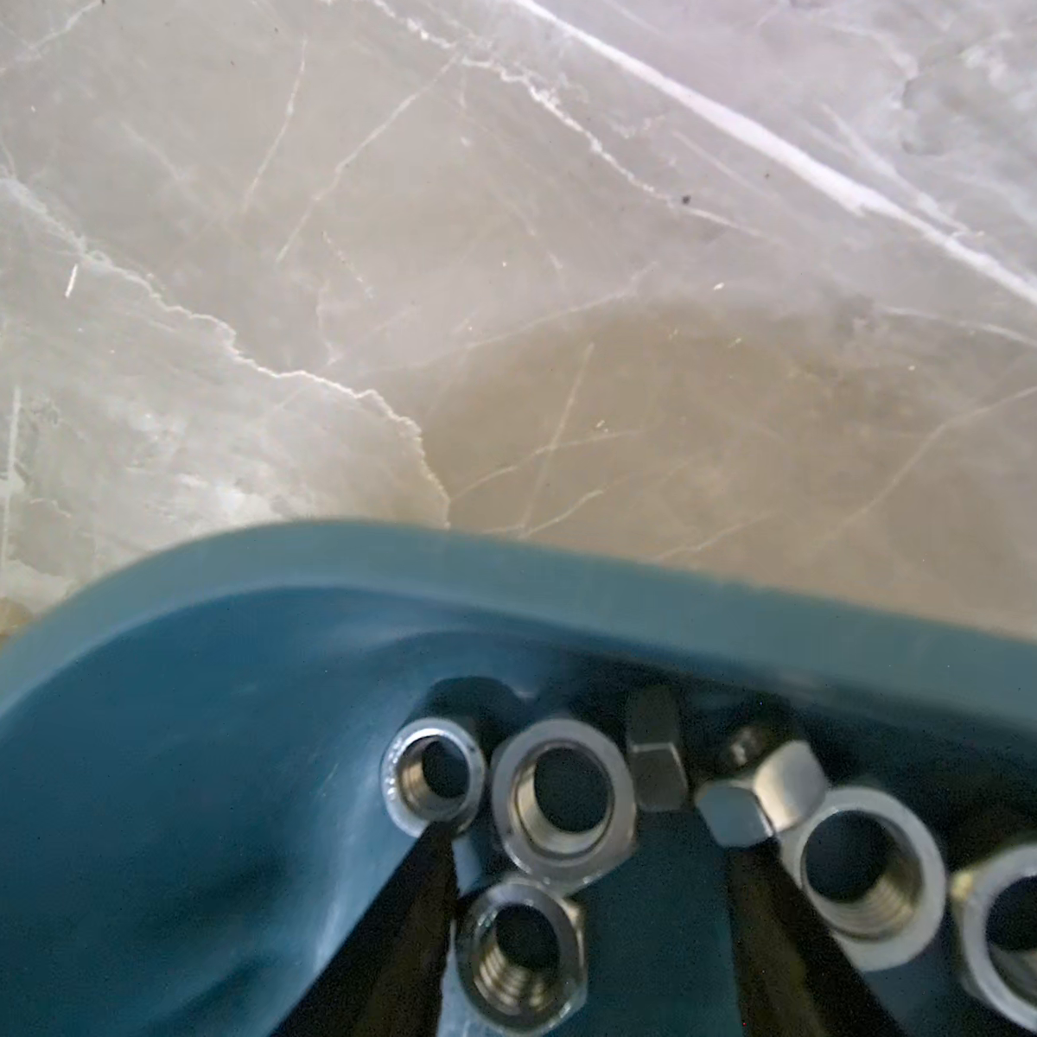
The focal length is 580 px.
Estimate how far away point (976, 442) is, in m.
0.11
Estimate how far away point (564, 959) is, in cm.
9.3
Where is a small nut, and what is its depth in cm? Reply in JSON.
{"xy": [748, 804], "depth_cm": 8.7}
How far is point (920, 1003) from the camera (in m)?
0.09
